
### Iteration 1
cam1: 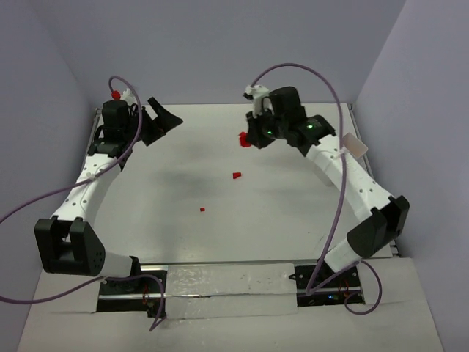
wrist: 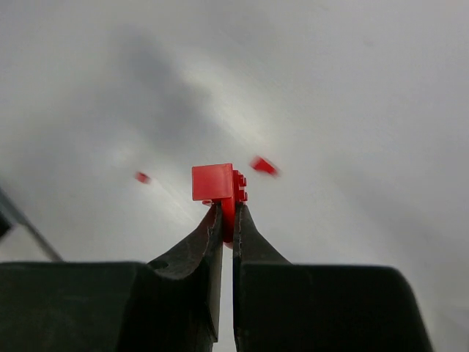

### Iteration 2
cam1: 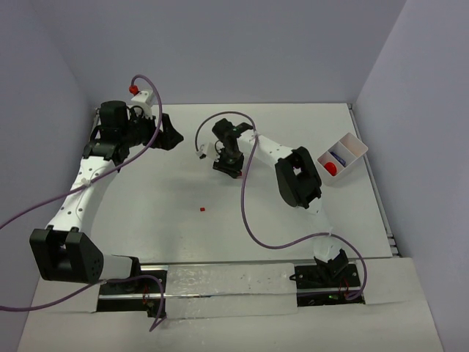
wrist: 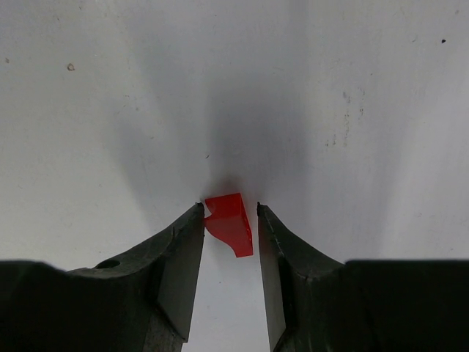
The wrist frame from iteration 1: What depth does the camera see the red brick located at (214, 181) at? I'd say 136 millimetres.
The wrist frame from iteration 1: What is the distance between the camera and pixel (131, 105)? Estimated at 444 millimetres.
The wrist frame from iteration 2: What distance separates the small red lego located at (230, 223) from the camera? It's roughly 143 millimetres from the lens.
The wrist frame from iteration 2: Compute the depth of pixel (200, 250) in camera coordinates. 139 millimetres from the camera.
